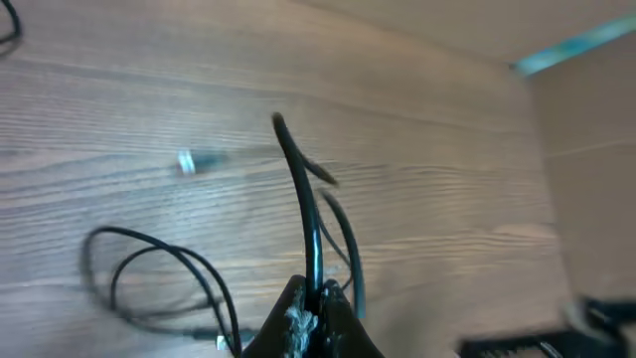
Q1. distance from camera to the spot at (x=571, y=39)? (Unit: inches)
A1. 27.2 in

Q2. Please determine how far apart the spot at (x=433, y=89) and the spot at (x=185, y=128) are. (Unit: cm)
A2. 46.4 cm

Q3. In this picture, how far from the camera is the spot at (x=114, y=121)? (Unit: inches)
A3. 13.5 in

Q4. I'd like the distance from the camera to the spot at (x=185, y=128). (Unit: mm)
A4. 378 mm

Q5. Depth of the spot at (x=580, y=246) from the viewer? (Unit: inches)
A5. 28.2 in

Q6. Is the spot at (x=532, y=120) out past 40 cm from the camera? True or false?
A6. true

